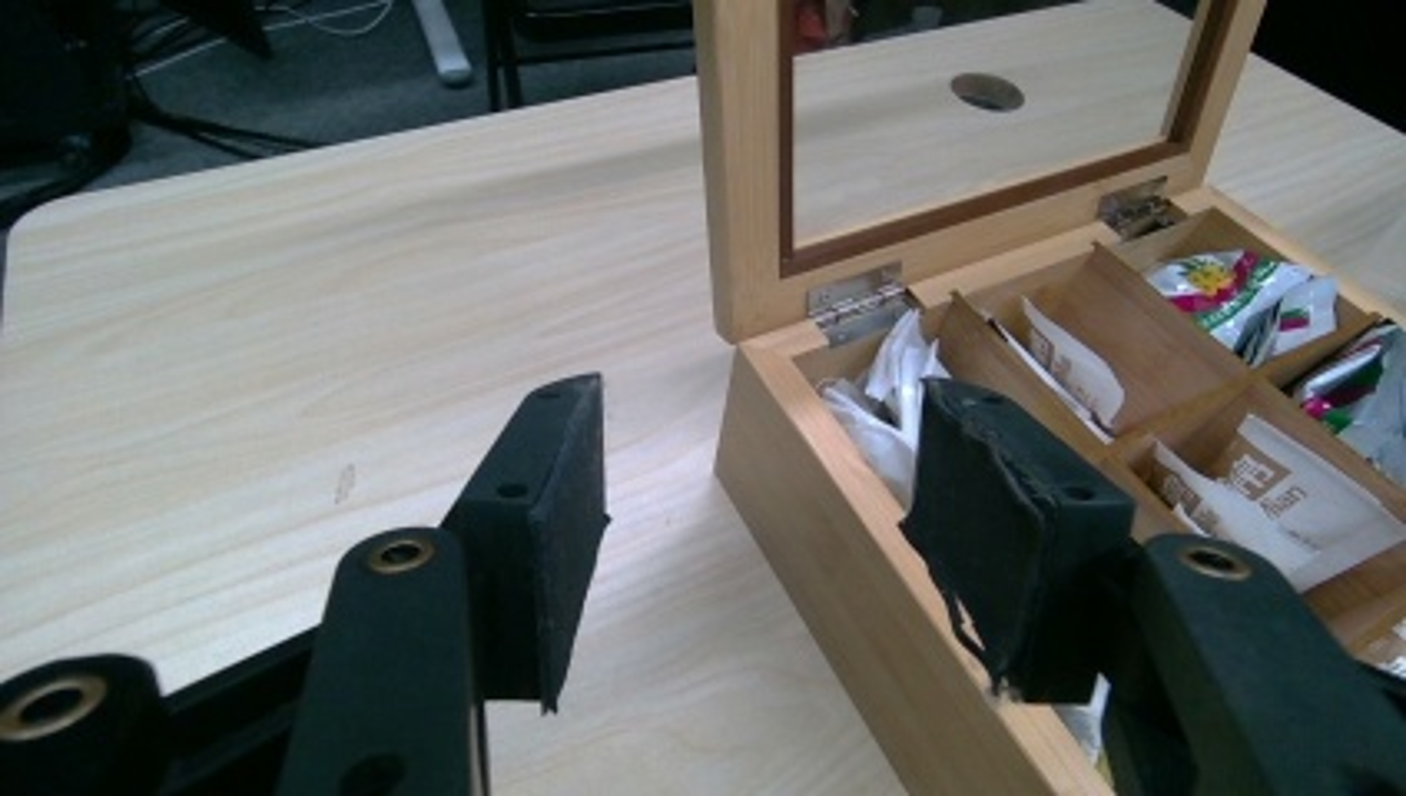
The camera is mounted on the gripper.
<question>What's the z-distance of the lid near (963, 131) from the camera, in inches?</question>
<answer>10.2 inches</answer>
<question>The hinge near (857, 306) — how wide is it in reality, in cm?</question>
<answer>1.9 centimetres</answer>
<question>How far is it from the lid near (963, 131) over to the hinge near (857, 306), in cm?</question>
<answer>8.3 centimetres</answer>
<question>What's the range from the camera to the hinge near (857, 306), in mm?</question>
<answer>236 millimetres</answer>
